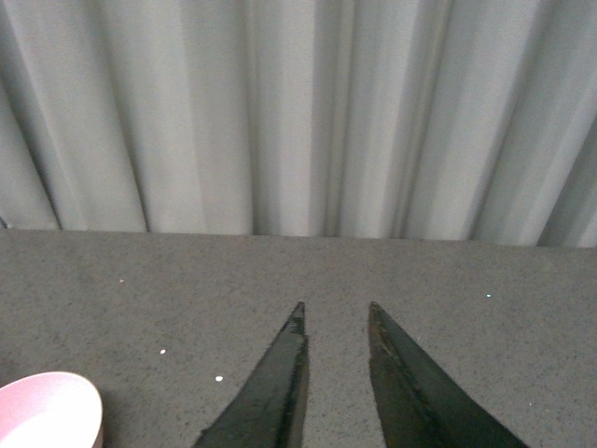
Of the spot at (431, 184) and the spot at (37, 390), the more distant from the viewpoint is the spot at (431, 184).
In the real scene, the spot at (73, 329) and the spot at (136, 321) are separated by 2.9 inches, point to point.
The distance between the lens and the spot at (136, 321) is 18.1 inches.
